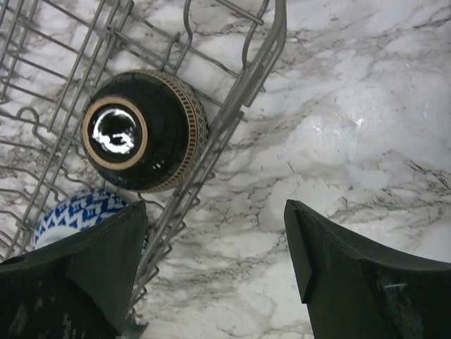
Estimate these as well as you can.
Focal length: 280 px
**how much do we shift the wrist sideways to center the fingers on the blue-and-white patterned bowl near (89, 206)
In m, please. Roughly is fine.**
Best guess: 0.12 metres to the left.

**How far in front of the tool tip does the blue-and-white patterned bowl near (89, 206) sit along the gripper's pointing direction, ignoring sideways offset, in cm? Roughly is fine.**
6 centimetres along the approach axis.

